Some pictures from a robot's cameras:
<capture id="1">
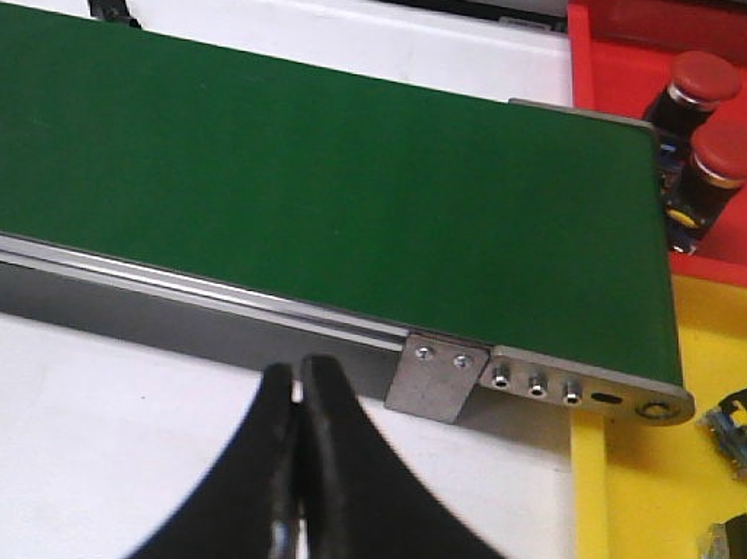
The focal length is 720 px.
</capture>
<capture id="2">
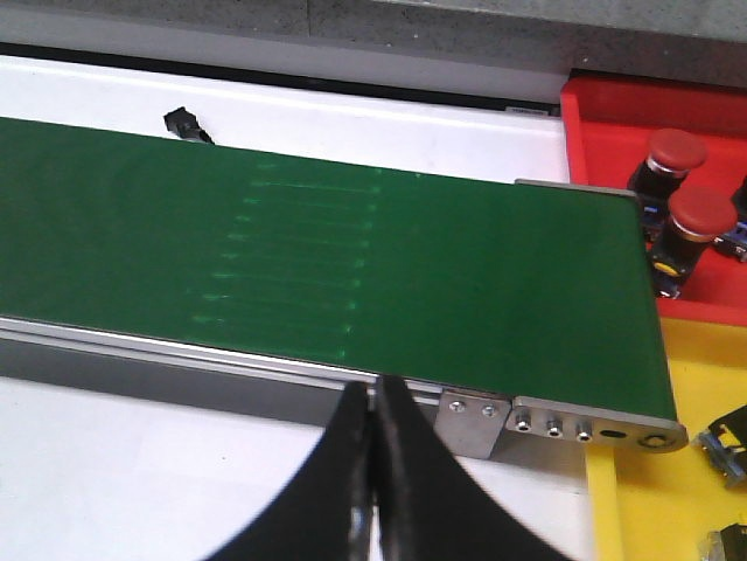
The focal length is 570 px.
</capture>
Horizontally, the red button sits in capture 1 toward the right.
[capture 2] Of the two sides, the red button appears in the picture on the right.
